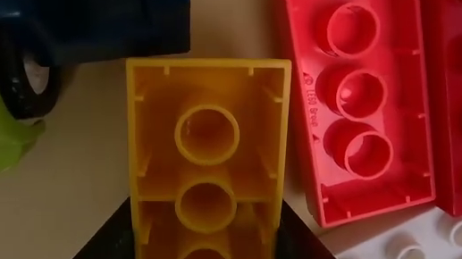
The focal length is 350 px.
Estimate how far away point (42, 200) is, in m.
0.096
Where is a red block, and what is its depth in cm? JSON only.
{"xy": [361, 87], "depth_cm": 9.1}
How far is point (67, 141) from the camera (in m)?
0.094
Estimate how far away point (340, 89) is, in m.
0.087
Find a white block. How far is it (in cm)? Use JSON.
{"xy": [405, 258], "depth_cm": 9.8}
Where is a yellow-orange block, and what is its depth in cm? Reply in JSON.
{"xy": [205, 171], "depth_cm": 7.6}
